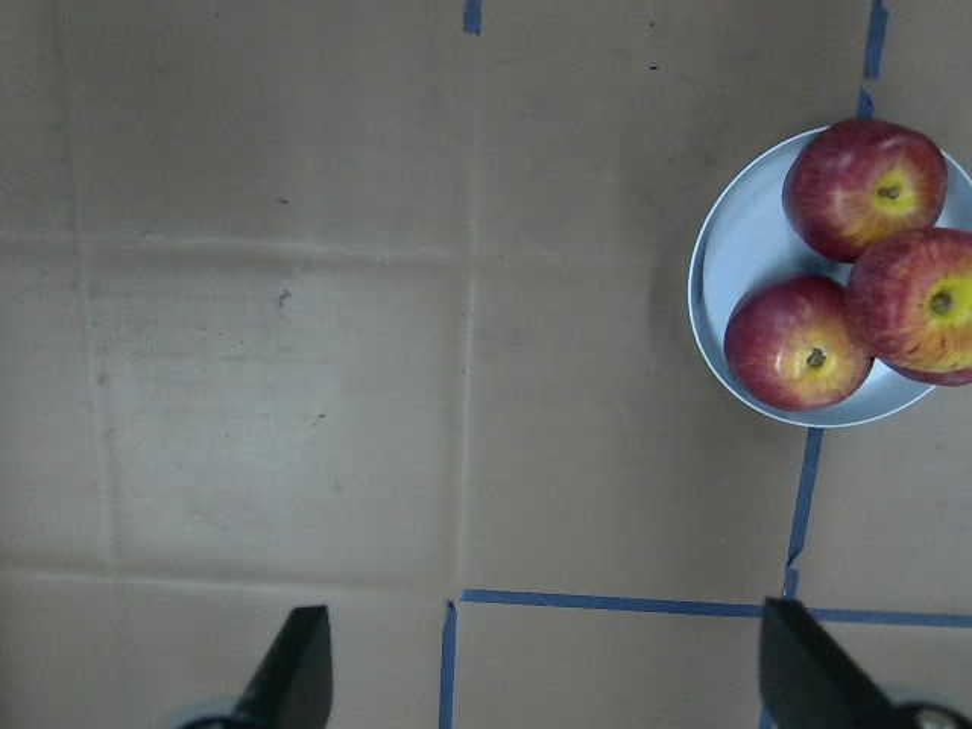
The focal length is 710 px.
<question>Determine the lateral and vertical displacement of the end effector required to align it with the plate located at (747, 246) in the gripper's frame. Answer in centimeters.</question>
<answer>14.5 centimeters to the right, 10.3 centimeters up</answer>
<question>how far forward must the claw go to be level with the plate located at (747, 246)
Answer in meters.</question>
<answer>Approximately 0.287 meters</answer>
